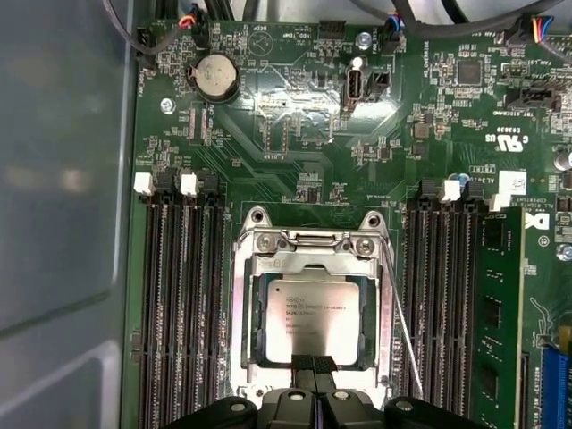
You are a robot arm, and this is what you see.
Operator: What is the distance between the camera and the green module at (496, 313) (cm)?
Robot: The camera is 14.7 centimeters from the green module at (496, 313).
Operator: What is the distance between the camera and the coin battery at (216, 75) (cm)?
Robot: The camera is 16.7 centimeters from the coin battery at (216, 75).
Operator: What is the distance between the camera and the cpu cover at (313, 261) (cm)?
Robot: The camera is 16.3 centimeters from the cpu cover at (313, 261).
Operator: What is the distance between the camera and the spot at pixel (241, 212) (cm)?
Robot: The camera is 17.1 centimeters from the spot at pixel (241, 212).
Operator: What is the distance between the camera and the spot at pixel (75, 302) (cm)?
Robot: The camera is 13.6 centimeters from the spot at pixel (75, 302).
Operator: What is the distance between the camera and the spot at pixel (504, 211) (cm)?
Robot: The camera is 14.6 centimeters from the spot at pixel (504, 211).
